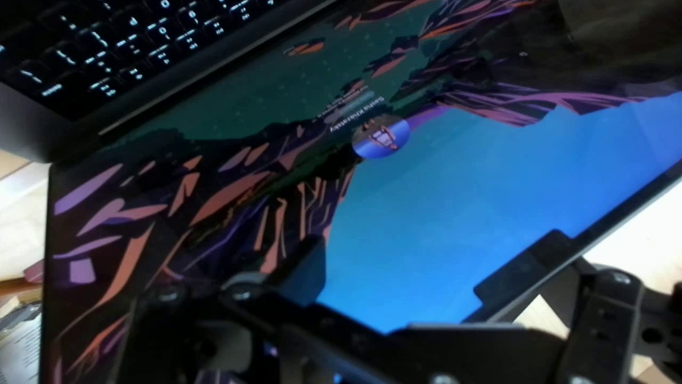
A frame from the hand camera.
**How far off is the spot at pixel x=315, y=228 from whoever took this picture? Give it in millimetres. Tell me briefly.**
Depth: 184mm.

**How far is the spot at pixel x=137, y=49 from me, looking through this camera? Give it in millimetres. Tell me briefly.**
222mm or so.

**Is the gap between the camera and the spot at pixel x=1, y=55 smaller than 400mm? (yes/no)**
Yes.

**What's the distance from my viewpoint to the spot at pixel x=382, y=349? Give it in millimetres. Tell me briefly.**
Estimated at 79mm.

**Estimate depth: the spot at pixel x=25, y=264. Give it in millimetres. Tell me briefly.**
The spot at pixel x=25, y=264 sits about 355mm away.

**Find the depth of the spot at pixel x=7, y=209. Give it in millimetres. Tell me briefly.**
286mm from the camera.

